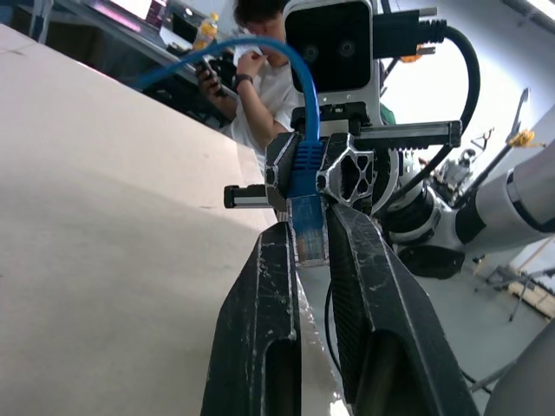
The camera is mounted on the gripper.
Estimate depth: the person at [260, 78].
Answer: 1.093 m
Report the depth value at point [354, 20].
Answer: 0.152 m
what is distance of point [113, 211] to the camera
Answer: 0.299 m
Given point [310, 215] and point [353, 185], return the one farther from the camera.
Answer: Point [353, 185]
